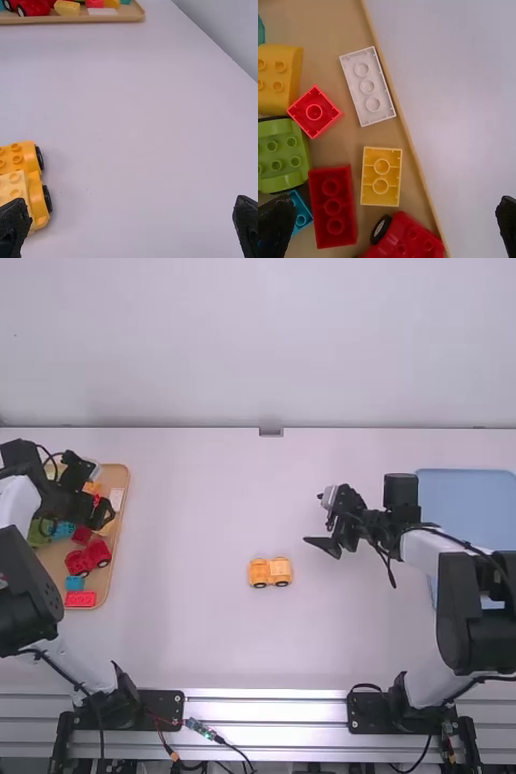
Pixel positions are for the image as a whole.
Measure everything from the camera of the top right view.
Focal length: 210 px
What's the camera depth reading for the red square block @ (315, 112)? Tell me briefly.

The depth is 17.4cm.

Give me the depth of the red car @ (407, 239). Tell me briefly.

The camera is 17.0cm from the red car @ (407, 239).

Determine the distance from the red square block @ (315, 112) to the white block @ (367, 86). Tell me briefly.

It comes to 4.9cm.

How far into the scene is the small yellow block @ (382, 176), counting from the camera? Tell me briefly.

It's roughly 17.4cm from the lens.

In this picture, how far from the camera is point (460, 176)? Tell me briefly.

It's 19.8cm away.

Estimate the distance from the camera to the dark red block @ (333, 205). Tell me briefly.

It's roughly 17.4cm from the lens.

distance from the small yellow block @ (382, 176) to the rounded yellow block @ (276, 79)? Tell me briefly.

The distance is about 11.8cm.

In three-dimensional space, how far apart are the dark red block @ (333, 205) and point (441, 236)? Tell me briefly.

Approximately 9.9cm.

